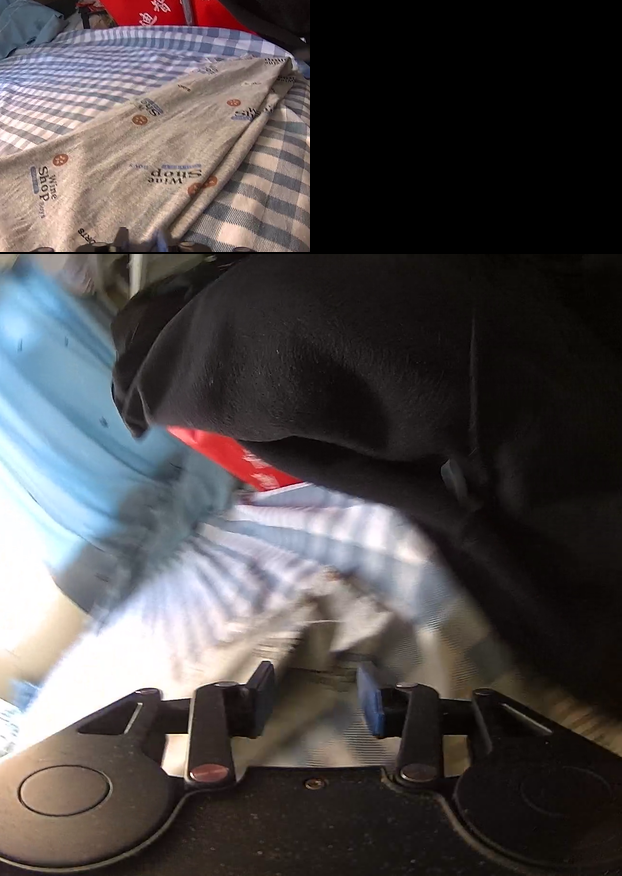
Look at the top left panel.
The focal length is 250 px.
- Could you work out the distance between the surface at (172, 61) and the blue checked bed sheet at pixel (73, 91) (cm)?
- That's roughly 19.1 cm.
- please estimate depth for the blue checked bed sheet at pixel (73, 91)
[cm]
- It's about 41.1 cm away.
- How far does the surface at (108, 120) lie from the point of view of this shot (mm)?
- It's about 263 mm away.
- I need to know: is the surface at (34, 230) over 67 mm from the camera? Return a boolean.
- True
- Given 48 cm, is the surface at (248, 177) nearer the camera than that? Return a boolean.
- True
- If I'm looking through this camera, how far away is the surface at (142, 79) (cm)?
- I'd estimate 41.2 cm.
